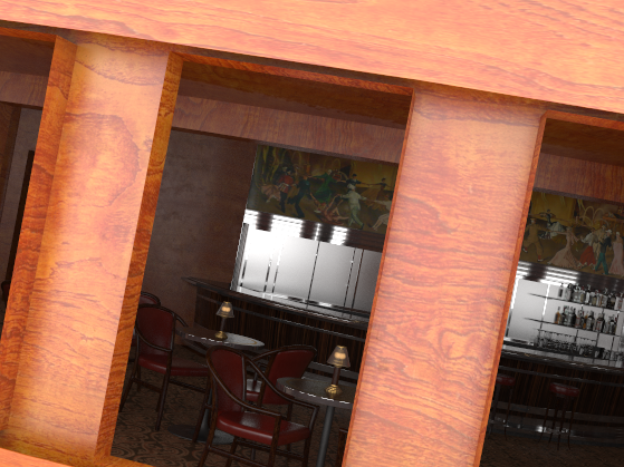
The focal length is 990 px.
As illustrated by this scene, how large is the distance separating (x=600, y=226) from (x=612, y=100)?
12.8 m

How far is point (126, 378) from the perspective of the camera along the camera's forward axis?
874 cm

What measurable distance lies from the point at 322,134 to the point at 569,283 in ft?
33.7

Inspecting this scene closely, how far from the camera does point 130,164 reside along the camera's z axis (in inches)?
139

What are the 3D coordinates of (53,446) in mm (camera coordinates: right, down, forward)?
(-943, 776, 3552)

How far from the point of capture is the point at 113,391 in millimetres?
3420

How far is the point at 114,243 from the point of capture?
11.6 feet

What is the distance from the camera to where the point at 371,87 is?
11.0 ft

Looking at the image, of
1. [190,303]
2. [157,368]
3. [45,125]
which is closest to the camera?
[45,125]

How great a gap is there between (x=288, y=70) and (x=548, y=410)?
31.6ft

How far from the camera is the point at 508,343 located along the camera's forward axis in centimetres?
1508

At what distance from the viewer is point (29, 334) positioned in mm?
3592

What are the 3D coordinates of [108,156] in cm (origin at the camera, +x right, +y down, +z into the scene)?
(-74, -28, 356)

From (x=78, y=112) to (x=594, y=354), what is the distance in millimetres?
12912

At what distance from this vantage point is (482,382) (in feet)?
10.9

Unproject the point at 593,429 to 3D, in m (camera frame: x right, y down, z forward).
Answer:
(3.67, 2.57, 13.08)

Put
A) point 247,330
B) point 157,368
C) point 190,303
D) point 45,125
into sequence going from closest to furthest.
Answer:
point 45,125 → point 157,368 → point 247,330 → point 190,303

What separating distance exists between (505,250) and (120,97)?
146 cm

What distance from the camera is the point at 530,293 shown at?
15.6m

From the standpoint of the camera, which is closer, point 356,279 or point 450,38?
point 450,38

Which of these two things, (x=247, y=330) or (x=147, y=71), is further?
(x=247, y=330)

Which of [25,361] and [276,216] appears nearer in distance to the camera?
[25,361]

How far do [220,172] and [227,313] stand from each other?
820 centimetres
